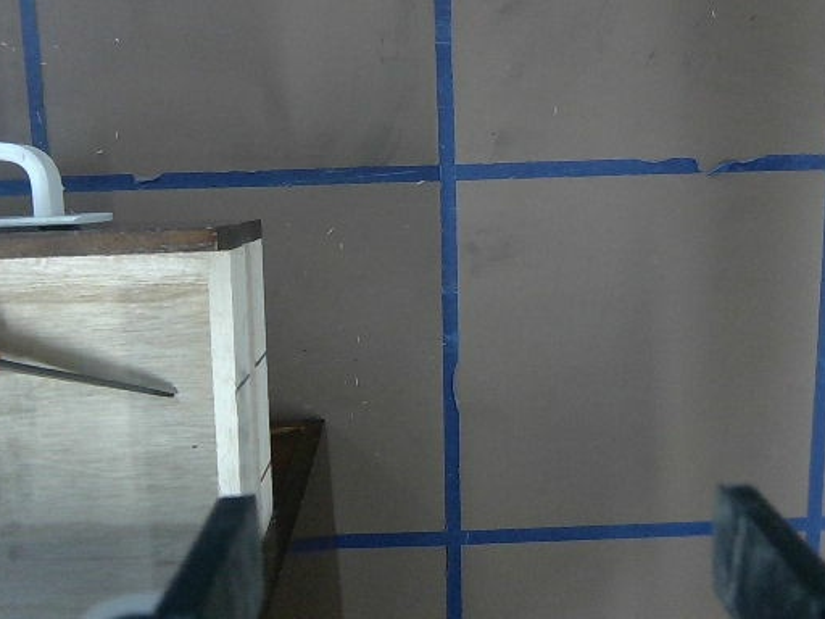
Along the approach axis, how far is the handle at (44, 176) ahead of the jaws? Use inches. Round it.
Still 6 in.
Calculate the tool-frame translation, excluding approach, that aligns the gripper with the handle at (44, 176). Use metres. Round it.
You'd move 0.17 m to the left and 0.07 m up.
